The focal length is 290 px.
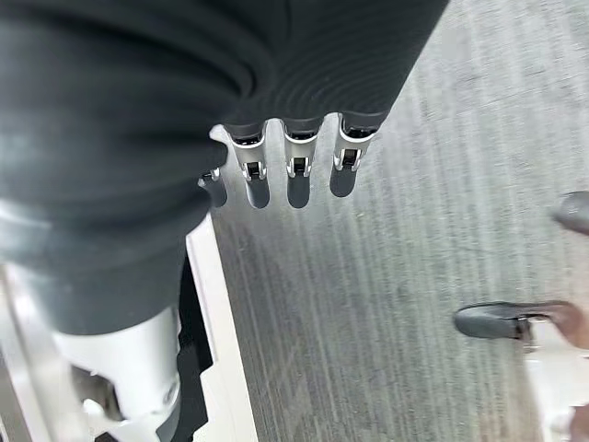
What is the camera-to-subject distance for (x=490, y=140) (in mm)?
535

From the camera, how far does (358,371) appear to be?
0.78m

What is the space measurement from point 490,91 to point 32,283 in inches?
27.23

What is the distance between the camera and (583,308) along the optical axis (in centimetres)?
49.4

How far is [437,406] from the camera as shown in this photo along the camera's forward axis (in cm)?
67.7

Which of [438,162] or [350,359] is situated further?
[350,359]

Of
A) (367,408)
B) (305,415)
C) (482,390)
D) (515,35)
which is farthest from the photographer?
(305,415)

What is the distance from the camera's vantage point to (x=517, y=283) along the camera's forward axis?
54.6 cm

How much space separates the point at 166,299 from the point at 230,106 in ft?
0.14

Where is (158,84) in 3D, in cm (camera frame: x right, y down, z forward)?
(-1.7, -2.1, 4.0)

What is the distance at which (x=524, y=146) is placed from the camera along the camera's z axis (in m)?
0.51

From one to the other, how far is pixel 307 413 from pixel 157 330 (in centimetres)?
101.6

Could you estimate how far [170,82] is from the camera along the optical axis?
0.134ft

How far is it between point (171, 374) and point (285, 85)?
81 mm

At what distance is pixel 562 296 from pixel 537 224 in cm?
13.4

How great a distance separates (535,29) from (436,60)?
15.2 centimetres

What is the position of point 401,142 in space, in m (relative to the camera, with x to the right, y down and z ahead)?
(0.261, -0.199, 0.622)

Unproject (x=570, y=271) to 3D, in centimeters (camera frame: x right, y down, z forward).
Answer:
(50.3, 6.2, 49.7)

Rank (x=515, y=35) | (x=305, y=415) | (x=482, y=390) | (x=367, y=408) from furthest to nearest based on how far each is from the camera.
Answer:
1. (x=305, y=415)
2. (x=367, y=408)
3. (x=482, y=390)
4. (x=515, y=35)

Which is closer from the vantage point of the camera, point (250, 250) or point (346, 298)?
point (346, 298)

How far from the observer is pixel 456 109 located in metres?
0.56

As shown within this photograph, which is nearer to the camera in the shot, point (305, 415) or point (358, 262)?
point (358, 262)

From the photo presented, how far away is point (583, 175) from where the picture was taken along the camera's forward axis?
47.0 cm
